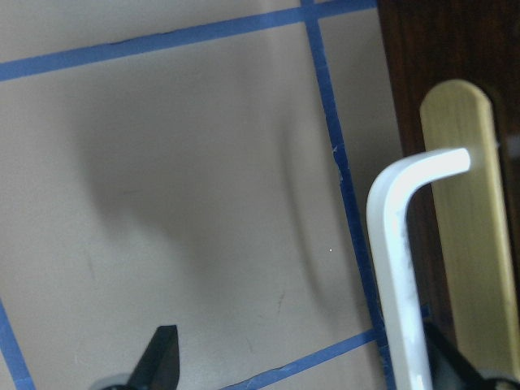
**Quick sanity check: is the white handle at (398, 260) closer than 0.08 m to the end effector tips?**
yes

